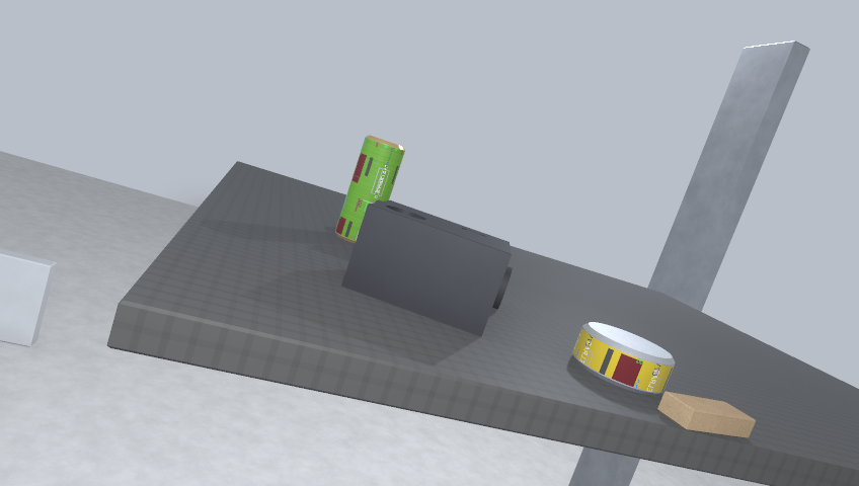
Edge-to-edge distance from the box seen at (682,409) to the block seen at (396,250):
0.15 m
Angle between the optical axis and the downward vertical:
82°
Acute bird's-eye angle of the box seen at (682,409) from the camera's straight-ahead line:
63°
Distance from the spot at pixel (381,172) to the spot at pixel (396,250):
0.24 m
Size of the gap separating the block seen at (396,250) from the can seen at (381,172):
0.12 m
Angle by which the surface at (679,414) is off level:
90°
